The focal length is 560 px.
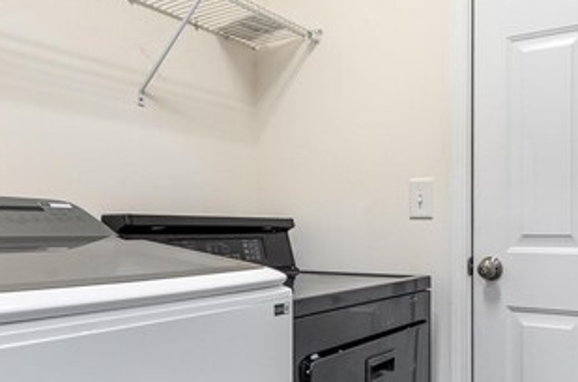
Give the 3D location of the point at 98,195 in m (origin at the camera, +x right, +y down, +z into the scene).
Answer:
(-0.55, 0.02, 1.77)

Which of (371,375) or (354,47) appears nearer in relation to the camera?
(371,375)

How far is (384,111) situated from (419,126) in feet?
0.49

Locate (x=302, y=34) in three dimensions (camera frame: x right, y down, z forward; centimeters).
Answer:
(6, -57, 210)

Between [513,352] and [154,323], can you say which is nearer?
[154,323]

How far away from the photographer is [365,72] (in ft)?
6.50

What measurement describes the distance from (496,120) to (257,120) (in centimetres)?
98

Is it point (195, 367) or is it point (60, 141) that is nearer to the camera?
point (195, 367)

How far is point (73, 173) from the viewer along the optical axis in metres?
1.71

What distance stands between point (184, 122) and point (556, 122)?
1.23 metres

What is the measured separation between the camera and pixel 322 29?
6.91ft

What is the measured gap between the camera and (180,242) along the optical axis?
5.45 feet

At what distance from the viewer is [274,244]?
193cm

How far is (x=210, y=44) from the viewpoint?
6.99 feet

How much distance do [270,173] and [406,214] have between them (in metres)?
0.62

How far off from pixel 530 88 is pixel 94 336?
1.40 meters

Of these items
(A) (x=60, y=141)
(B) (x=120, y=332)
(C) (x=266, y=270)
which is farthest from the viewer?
(A) (x=60, y=141)

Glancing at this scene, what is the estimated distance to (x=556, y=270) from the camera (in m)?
1.54

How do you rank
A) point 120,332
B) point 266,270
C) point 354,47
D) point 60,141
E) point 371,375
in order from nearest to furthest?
point 120,332, point 266,270, point 371,375, point 60,141, point 354,47

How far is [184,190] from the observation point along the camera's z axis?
2007 mm

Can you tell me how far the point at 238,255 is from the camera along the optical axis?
1.82 meters

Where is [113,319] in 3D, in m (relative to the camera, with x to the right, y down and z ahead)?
(-0.22, 0.17, 0.77)

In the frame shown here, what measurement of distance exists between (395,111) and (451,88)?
0.71ft
